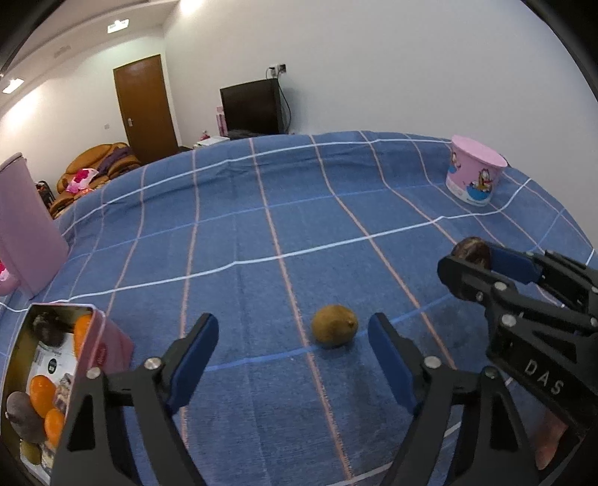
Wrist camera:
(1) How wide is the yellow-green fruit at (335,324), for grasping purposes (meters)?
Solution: about 0.029 m
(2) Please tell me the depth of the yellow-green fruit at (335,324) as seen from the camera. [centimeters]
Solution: about 13.1 cm
